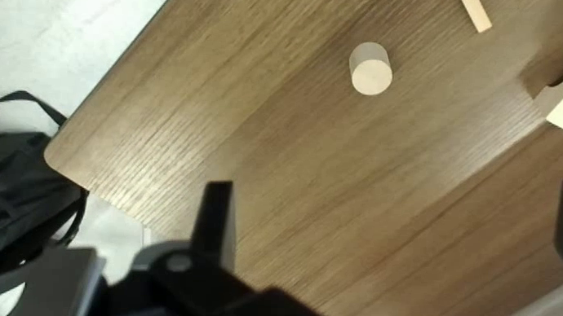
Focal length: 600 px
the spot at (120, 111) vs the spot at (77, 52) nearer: spot at (120, 111)
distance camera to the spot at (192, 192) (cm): 53.4
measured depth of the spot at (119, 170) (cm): 52.4
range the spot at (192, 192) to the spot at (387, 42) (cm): 21.8
